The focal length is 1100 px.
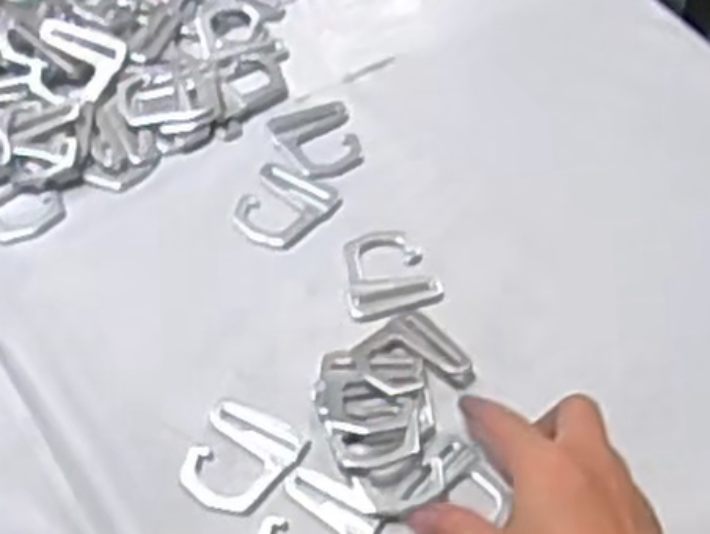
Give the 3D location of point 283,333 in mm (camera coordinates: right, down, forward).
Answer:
(-35, 33, 548)

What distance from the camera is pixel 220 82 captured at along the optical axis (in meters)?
0.65

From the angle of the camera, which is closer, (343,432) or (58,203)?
(343,432)

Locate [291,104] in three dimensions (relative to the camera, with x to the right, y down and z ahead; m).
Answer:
(-0.037, -0.095, 0.647)

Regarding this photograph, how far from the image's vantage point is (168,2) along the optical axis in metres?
0.69

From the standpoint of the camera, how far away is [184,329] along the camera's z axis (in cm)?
55.3

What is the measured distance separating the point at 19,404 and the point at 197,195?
0.15 metres

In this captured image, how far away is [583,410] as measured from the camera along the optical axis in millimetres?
472

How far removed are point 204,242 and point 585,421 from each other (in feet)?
0.75

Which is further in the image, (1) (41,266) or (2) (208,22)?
(2) (208,22)

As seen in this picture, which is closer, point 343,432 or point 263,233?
point 343,432

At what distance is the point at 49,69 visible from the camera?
2.114ft

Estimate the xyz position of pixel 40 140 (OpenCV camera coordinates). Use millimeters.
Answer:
(-173, -69, 618)

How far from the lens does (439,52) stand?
0.68 m

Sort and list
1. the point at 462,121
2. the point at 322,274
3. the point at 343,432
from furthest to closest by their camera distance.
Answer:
the point at 462,121 → the point at 322,274 → the point at 343,432

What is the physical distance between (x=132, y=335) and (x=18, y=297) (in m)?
0.06

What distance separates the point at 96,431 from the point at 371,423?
127mm

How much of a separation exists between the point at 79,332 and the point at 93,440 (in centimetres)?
6.3

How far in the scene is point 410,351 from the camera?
53.7 centimetres

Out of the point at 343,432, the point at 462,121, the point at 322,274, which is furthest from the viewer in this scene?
the point at 462,121

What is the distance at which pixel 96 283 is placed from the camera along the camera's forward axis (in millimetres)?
570

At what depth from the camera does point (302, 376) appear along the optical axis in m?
0.53

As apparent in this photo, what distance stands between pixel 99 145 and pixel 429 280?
0.659ft
